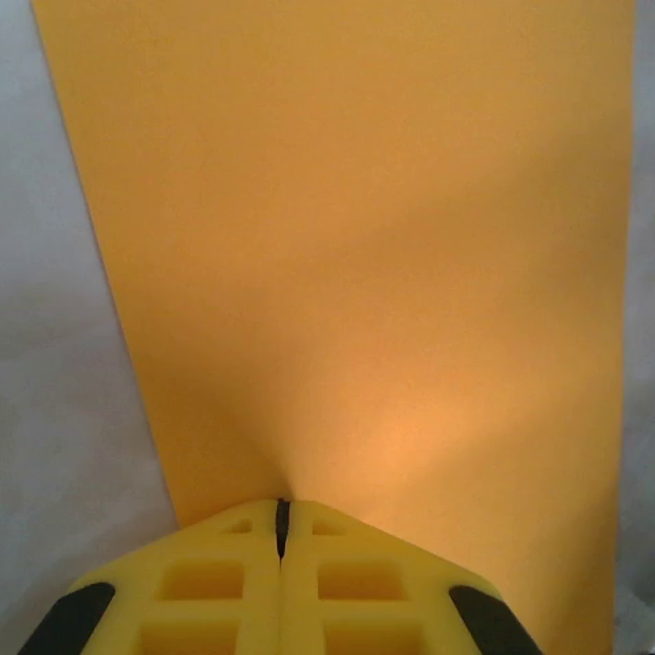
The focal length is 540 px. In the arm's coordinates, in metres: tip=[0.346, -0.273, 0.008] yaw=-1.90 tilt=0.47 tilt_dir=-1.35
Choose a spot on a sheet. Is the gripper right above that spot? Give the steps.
Sheet: pixel (367, 273)
Going straight down, the gripper lands at: (280, 528)
Gap right in the image ≈ 0.014 m
Gap up in the image ≈ 0.044 m
Image right, in the arm's axes = (cos(yaw), sin(yaw)) = (cos(-1.90), sin(-1.90)) = (-0.323, -0.946)
Image up, in the arm's axes = (-sin(yaw), cos(yaw)) = (0.946, -0.323)
Move = gap right × image right + gap up × image up = 0.014 × (-0.323, -0.946) + 0.044 × (0.946, -0.323) = (0.037, -0.027) m
Target = tip + move = (0.346, -0.273) + (0.037, -0.027) = (0.383, -0.300) m
Distance to move = √(0.037² + (-0.027)²) = 0.046 m
Lined up (within 0.02 m)? 0.046 ≥ 0.02, so no
